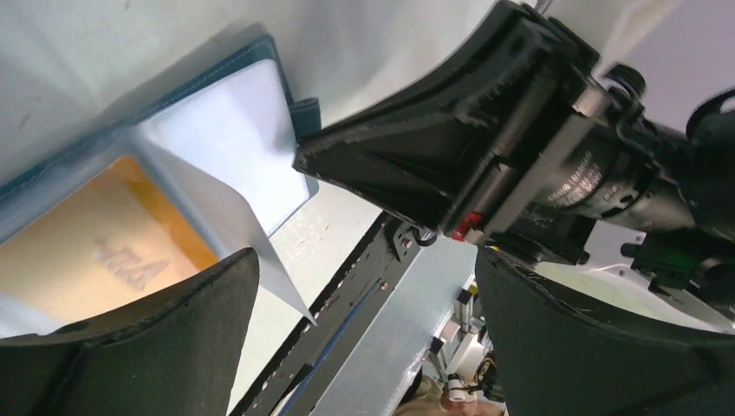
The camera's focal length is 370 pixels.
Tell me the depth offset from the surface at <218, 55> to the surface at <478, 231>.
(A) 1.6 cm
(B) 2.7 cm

(B)

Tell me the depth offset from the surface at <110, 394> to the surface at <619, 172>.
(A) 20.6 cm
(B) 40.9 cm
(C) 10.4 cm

(C)

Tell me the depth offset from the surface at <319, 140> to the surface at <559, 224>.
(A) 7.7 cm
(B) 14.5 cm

(B)

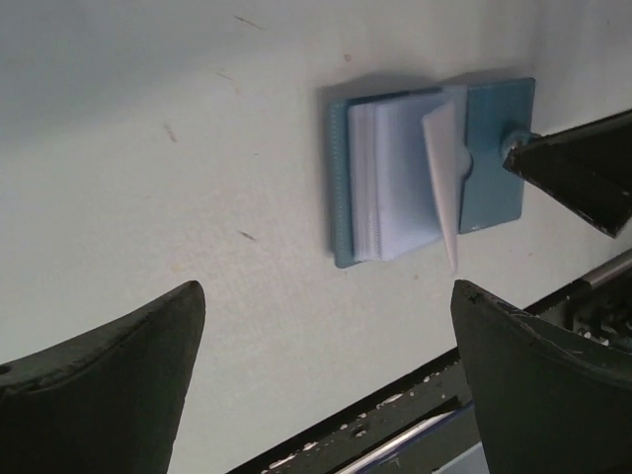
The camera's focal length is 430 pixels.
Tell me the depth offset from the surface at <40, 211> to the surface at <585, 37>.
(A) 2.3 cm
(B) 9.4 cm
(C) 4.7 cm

(B)

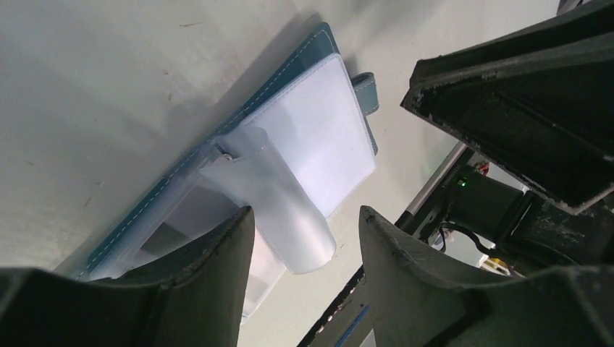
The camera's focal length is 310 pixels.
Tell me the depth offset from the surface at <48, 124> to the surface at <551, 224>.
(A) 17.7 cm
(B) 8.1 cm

(A)

